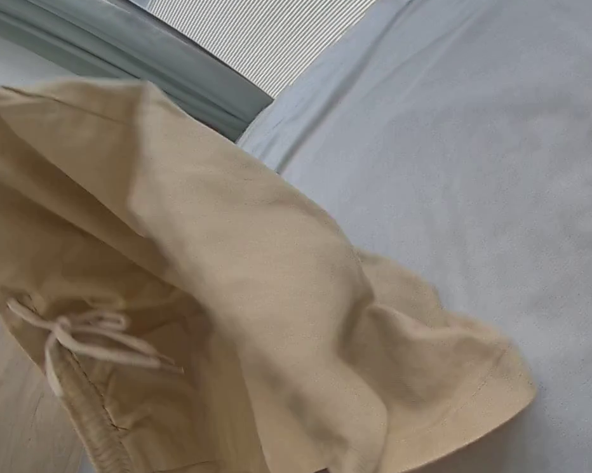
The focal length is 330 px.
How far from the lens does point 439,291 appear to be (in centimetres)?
19.5

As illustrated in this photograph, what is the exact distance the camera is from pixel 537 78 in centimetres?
20.9

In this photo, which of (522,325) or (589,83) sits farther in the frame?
(589,83)

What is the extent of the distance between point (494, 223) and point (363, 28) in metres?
0.78

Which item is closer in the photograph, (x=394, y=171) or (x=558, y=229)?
(x=558, y=229)

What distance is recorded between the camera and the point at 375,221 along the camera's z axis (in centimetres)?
29.3

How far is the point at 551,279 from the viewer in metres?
0.14

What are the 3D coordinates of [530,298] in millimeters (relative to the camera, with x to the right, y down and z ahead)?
(120, 28, 142)

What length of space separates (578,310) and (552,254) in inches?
1.39

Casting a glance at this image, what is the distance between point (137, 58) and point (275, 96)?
0.56 metres

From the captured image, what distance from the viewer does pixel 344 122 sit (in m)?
0.48

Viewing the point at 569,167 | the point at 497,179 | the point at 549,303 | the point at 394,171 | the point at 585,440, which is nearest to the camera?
the point at 585,440

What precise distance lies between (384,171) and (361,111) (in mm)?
174

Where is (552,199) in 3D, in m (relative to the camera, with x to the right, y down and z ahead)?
(0.145, -0.028, 0.156)

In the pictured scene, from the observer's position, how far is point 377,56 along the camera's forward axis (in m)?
0.54

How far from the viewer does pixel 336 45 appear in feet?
3.08

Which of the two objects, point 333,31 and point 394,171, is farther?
point 333,31

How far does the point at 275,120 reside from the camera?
976 millimetres

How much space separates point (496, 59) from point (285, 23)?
107.5 cm

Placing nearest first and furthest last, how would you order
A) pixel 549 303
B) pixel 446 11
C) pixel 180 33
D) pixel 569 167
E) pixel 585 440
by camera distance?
pixel 585 440 < pixel 549 303 < pixel 569 167 < pixel 446 11 < pixel 180 33

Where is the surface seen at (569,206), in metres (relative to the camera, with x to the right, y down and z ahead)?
(0.148, -0.023, 0.146)

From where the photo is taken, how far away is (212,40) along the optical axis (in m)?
1.23

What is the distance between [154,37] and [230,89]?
1.138 ft
